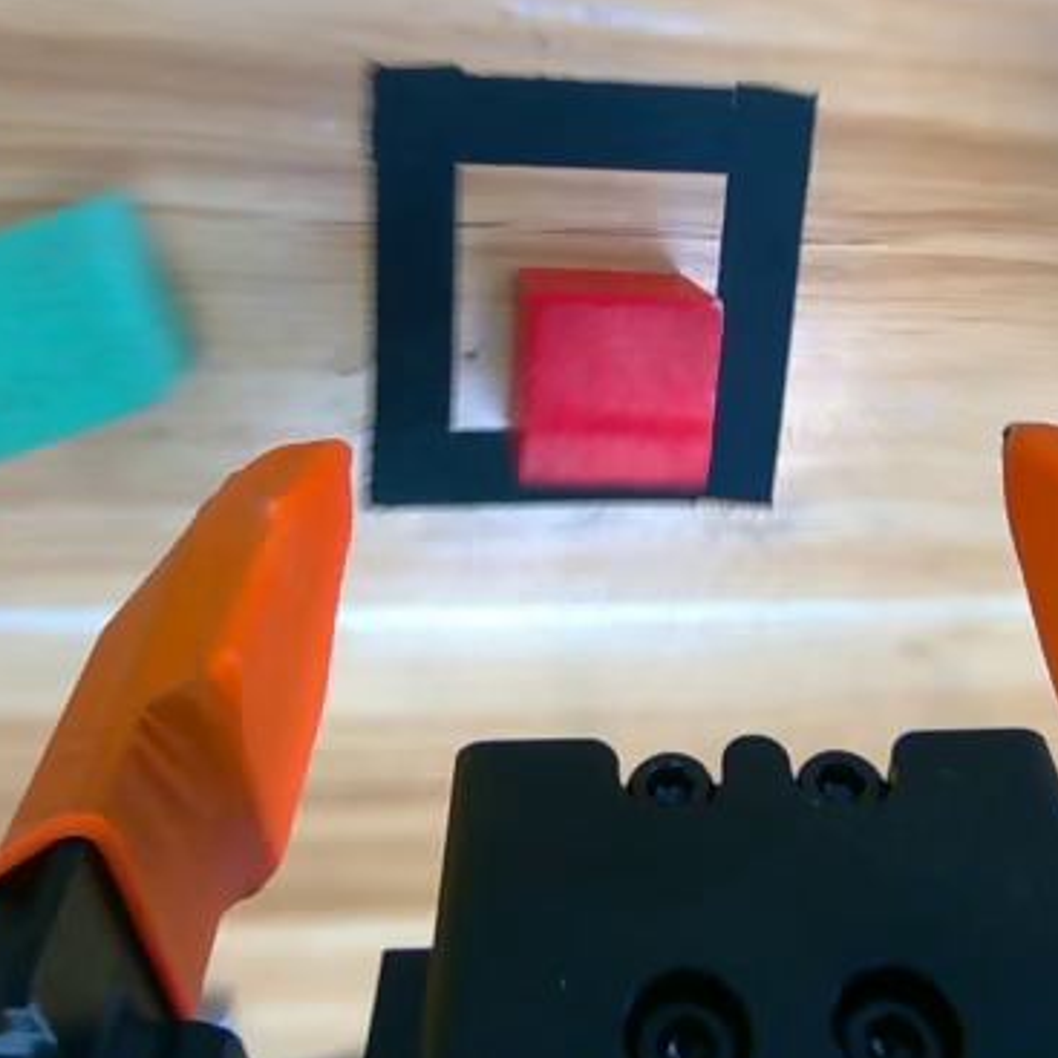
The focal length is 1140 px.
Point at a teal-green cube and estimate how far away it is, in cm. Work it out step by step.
Location: (38, 330)
Edges: (4, 232), (77, 433)
Span in the image = sqrt((77 - 4)**2 + (433 - 232)**2) = 214 px
True span ~ 4.0 cm
Depth = focal length * true span / span in the image = 1140 * 4.0 / 214 = 21.3 cm
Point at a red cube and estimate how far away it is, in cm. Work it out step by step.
Location: (615, 347)
Edges: (516, 376), (715, 384)
Span in the image = sqrt((715 - 516)**2 + (384 - 376)**2) = 199 px
True span ~ 4.1 cm
Depth = focal length * true span / span in the image = 1140 * 4.1 / 199 = 23.5 cm
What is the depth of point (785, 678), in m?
0.307
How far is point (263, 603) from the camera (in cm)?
11.3
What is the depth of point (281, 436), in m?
0.268
